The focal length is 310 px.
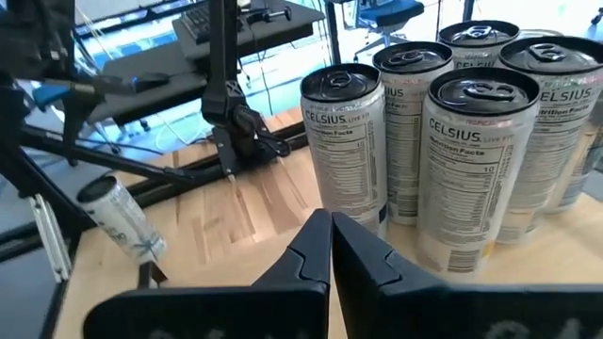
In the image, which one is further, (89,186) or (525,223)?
(89,186)

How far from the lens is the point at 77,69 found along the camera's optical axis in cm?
36.4

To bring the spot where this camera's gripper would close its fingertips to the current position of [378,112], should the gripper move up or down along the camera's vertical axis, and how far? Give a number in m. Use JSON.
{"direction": "up", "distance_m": 0.055}

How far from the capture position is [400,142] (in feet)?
0.747

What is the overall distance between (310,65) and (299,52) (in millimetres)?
430

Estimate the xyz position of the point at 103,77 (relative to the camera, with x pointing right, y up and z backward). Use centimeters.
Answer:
(-24.5, 11.0, -36.2)

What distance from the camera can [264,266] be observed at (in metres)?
0.289

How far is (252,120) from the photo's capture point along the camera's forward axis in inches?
23.83

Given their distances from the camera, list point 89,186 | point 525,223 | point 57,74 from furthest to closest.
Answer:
point 89,186 → point 57,74 → point 525,223

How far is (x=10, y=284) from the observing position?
52.7cm

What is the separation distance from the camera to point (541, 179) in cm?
20.7

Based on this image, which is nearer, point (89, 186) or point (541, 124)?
point (541, 124)

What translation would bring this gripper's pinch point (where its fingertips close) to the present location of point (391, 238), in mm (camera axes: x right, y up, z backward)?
(68, -47, -178)

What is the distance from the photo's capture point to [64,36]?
1.134 ft

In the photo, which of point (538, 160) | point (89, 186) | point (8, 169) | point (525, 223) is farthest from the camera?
point (8, 169)

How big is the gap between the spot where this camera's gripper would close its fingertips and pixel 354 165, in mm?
110

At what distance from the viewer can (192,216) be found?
0.577 m

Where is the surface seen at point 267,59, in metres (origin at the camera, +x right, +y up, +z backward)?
(-0.463, 1.251, -3.480)

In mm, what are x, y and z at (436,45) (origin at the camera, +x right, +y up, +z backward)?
(92, 88, -215)

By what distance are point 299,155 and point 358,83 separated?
467 mm

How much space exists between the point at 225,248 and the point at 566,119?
46.4 centimetres

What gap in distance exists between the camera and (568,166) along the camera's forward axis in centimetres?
23.2

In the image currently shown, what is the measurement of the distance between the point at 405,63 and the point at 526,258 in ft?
0.618

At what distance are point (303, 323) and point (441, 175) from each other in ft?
0.548

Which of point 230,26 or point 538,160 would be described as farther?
point 230,26

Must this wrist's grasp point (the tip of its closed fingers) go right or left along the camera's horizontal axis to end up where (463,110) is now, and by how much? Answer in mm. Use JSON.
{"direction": "right", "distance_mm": 67}

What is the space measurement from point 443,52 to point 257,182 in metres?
0.466
